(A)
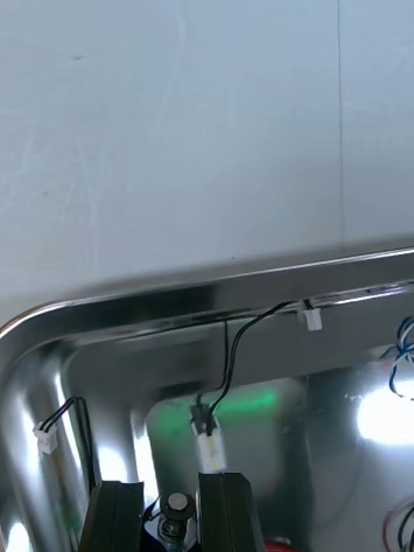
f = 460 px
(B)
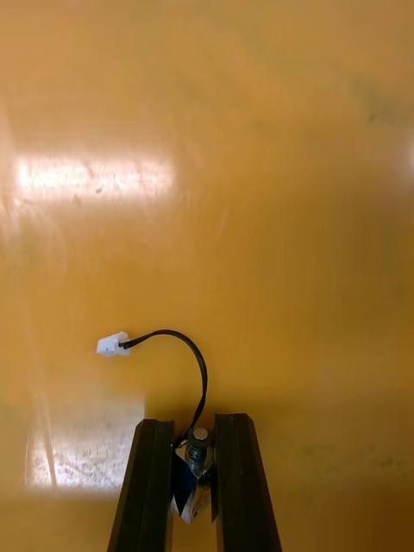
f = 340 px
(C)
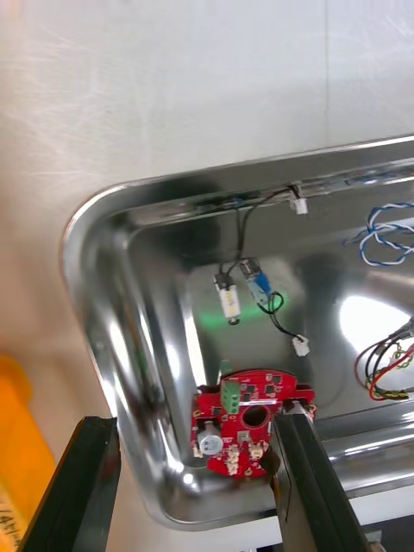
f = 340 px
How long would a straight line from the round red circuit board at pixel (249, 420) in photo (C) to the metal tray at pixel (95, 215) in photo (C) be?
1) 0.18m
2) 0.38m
1) 0.18m
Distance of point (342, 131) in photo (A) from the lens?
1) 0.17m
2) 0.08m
1) 0.17m
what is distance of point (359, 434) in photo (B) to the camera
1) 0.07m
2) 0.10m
2) 0.10m
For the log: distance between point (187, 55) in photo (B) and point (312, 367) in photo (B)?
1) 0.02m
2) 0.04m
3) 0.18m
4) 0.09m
4) 0.09m
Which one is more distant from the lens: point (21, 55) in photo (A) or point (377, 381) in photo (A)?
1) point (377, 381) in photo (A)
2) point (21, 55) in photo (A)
1) point (377, 381) in photo (A)
